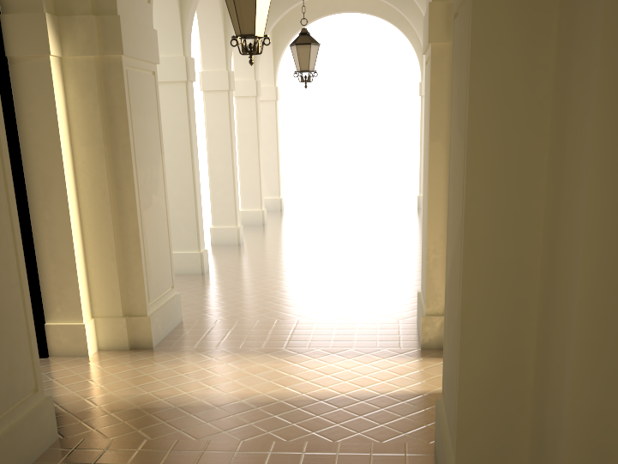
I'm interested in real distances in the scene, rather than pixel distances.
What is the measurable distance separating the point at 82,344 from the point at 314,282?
5.32 meters

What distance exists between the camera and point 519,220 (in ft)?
15.6

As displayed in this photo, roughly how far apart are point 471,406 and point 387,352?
4423 millimetres

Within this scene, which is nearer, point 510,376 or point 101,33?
point 510,376

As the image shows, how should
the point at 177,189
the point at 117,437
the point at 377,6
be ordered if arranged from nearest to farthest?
the point at 117,437 < the point at 177,189 < the point at 377,6

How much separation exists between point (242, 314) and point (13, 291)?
5.47m

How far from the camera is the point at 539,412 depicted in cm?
459

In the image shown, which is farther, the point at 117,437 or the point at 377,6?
the point at 377,6

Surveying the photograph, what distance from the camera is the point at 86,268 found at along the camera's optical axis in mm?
9683

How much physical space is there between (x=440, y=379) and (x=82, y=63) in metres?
5.55

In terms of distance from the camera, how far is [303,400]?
7689 mm

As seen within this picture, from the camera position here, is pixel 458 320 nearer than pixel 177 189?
Yes

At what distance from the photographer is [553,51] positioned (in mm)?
4599

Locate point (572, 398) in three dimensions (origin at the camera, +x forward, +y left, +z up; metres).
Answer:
(3.84, -1.38, -0.86)

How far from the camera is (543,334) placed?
15.1ft

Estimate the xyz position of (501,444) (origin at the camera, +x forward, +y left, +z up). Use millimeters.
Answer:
(4941, -1312, -1432)

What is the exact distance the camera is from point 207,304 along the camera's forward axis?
40.5 ft

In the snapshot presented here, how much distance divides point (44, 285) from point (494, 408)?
21.2 ft

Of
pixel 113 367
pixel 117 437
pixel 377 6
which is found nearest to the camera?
pixel 117 437

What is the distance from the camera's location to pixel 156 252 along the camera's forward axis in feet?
33.9

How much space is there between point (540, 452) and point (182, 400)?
170 inches

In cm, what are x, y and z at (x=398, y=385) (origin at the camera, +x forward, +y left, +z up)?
(806, -98, -166)

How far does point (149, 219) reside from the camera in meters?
10.1
